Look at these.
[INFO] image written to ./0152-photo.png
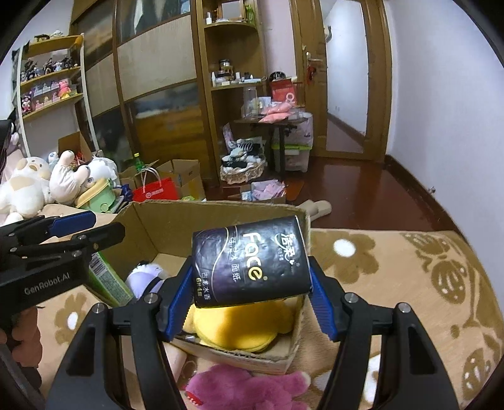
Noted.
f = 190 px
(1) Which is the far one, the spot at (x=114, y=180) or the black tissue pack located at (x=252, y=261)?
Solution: The more distant is the spot at (x=114, y=180).
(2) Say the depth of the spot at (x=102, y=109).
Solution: It's 1.127 metres away.
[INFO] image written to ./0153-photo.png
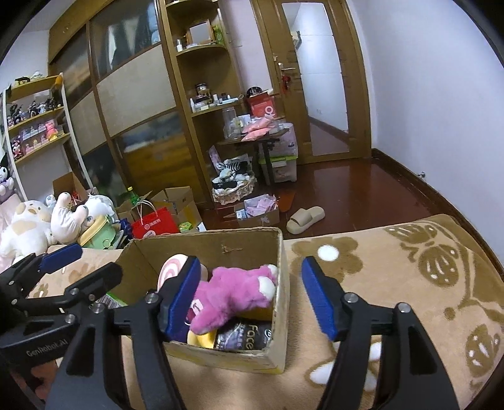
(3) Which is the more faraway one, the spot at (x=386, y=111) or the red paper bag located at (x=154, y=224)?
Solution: The spot at (x=386, y=111) is farther.
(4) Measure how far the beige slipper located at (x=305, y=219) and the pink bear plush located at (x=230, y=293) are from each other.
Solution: About 0.908 metres, straight-line.
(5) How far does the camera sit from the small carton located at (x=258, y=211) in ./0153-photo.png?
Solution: Its depth is about 1.093 metres.
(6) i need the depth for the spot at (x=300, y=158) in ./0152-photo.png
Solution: Its depth is about 1.392 metres.
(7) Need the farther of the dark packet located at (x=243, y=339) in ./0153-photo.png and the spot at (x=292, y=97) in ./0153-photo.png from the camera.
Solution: That's the spot at (x=292, y=97) in ./0153-photo.png.
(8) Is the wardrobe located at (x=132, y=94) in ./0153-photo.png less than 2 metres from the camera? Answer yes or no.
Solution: Yes
